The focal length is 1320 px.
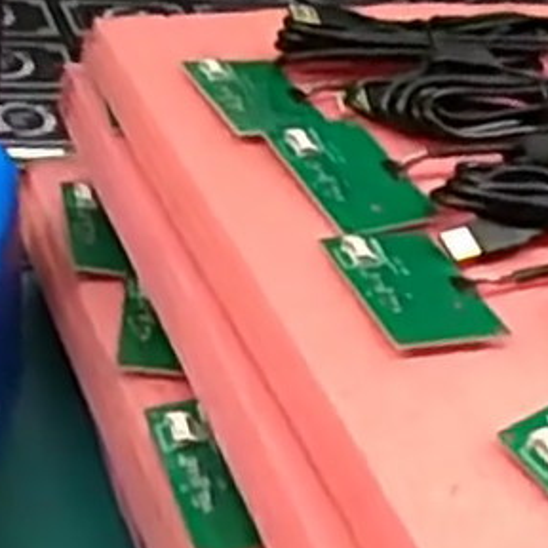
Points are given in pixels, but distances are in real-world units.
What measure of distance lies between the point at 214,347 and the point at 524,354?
11.4 centimetres

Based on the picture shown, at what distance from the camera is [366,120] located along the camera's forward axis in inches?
21.90

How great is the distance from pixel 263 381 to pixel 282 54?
19.2 cm

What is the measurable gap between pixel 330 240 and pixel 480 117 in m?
0.121

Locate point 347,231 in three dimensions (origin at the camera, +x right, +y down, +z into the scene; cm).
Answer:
(2.7, -1.6, 49.4)

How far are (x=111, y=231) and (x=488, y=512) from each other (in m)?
0.249

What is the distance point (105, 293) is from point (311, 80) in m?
0.130

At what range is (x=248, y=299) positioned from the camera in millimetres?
475

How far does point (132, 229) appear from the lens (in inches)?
22.19

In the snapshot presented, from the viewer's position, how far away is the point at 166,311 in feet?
1.741

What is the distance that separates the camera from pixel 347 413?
16.23 inches

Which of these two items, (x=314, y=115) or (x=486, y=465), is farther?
(x=314, y=115)

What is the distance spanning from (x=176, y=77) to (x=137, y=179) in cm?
5.0

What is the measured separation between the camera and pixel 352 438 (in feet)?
1.324

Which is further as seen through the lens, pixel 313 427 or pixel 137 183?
pixel 137 183

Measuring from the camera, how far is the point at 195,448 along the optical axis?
1.606 ft

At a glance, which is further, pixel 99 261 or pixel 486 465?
pixel 99 261

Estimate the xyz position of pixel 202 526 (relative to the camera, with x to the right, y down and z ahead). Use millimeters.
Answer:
(-24, 87, 469)

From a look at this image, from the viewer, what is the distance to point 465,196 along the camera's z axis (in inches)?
19.78

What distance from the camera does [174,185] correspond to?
1.756 ft

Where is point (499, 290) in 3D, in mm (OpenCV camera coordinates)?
(82, 6, 477)
